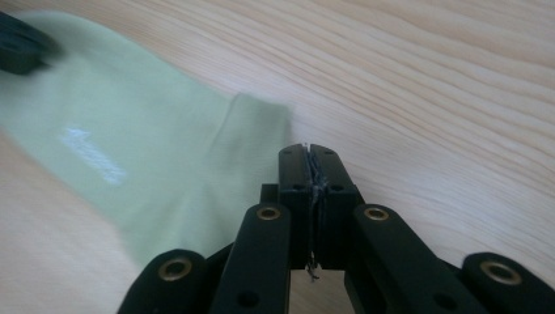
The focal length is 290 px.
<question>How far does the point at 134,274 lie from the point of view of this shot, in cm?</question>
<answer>Roughly 11.7 cm.</answer>
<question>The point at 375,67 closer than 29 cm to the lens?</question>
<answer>Yes.</answer>
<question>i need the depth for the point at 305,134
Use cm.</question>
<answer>Roughly 13.7 cm.</answer>
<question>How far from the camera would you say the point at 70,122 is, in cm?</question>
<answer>Roughly 14.3 cm.</answer>
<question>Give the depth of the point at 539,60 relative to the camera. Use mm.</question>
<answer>Roughly 145 mm.</answer>
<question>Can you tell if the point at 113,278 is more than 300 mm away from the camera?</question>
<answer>No.</answer>
